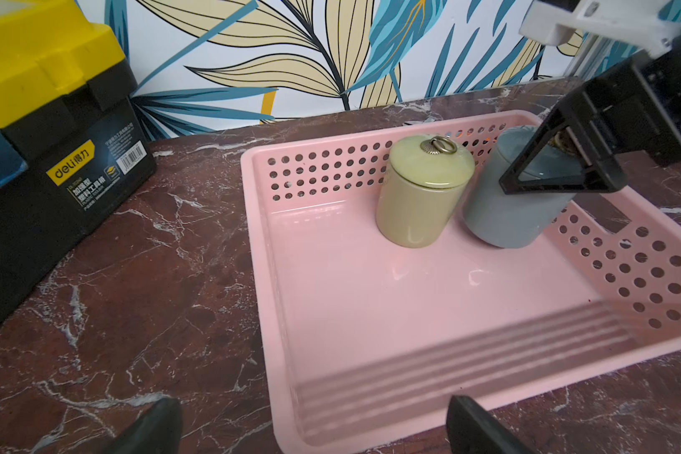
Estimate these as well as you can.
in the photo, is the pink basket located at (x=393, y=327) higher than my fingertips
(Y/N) Y
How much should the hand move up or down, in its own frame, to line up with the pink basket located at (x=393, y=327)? down 0.092 metres
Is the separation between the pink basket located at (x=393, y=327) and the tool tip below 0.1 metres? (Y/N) N
